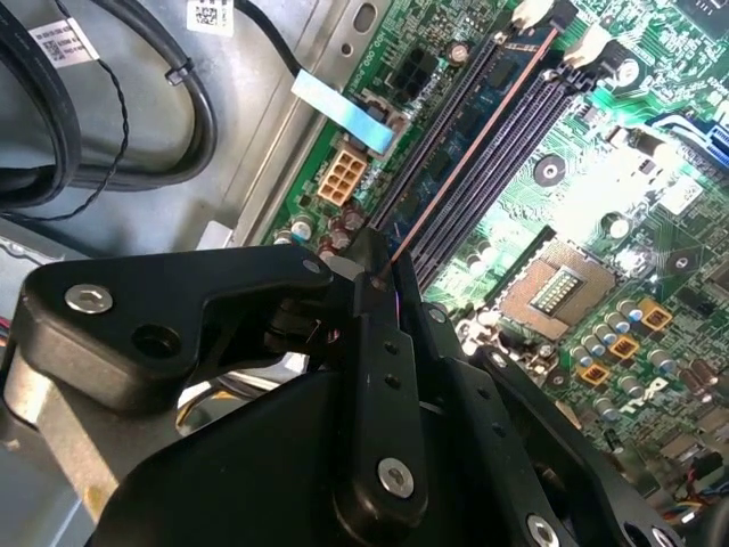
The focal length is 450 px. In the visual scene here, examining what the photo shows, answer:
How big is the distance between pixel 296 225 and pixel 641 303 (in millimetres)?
153

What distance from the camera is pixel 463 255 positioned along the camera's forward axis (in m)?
0.18

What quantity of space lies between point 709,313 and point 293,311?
195mm

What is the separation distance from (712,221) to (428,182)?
0.387 ft

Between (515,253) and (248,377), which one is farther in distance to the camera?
(248,377)

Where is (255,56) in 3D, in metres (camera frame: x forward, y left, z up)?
(0.160, 0.039, 0.077)

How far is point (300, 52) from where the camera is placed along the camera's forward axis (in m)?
0.16

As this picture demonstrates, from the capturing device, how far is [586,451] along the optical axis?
9.3 centimetres

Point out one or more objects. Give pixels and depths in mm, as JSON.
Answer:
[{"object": "ram", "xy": [456, 160], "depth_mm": 159}, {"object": "white latches", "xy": [589, 47], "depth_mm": 132}]

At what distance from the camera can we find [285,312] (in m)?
0.10

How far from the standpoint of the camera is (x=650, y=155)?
0.514 feet

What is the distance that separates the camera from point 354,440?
66 mm

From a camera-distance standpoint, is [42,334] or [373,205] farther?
[373,205]

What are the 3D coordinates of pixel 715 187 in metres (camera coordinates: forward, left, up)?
(0.172, -0.136, 0.033)

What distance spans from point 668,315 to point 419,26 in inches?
6.12

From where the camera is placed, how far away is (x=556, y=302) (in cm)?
19.5

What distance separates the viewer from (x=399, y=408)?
0.08 metres

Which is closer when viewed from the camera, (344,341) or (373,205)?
(344,341)
